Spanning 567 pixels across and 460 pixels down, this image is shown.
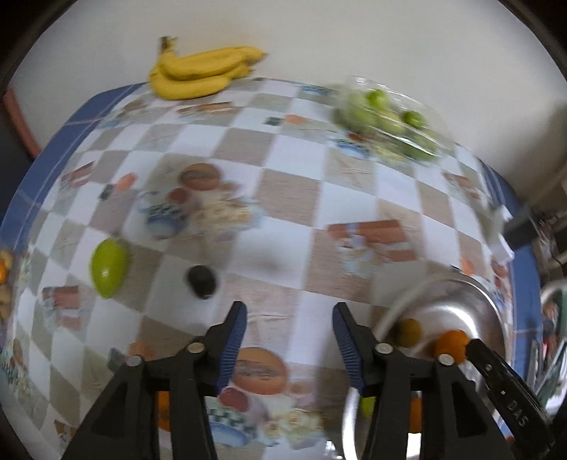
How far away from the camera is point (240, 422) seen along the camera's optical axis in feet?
0.441

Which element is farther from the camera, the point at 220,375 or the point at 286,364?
the point at 286,364

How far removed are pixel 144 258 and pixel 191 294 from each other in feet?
0.213

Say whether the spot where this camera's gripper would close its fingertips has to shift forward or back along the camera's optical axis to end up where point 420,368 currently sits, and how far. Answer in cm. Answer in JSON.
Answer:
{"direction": "back", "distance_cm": 6.6}

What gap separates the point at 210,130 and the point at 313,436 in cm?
36.5

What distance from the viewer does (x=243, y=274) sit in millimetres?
186

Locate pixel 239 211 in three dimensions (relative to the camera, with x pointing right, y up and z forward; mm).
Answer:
(-46, 37, 208)

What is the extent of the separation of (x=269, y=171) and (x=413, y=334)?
0.220 metres

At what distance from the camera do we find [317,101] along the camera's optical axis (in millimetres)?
308

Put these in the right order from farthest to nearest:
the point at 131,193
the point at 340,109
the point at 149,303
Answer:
the point at 340,109 → the point at 131,193 → the point at 149,303

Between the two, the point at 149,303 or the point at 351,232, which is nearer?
the point at 149,303

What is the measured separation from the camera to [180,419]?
42 millimetres

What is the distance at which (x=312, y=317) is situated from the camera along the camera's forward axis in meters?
0.177

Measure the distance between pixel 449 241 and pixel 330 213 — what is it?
0.552 feet

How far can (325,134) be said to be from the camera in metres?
0.268

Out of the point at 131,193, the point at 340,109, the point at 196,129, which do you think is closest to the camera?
the point at 131,193

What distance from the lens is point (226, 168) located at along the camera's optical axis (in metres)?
0.227

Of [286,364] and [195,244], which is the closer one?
[286,364]

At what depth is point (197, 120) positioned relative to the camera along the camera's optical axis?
260 mm

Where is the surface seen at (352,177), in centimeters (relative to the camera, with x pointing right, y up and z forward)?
(7.7, 8.5, 24.0)

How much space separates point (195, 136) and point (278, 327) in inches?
10.06

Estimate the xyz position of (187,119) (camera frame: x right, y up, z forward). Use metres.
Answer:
(-0.149, 0.194, 0.259)

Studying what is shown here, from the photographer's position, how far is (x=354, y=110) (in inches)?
9.80

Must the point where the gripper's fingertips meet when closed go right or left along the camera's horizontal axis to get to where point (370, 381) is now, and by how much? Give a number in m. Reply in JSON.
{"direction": "right", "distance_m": 0.030}

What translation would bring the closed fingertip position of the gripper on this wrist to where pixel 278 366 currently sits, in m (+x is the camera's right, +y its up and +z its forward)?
(-0.007, -0.060, 0.028)

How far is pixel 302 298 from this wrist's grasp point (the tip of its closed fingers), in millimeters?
54

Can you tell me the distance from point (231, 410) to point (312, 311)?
11.1 centimetres
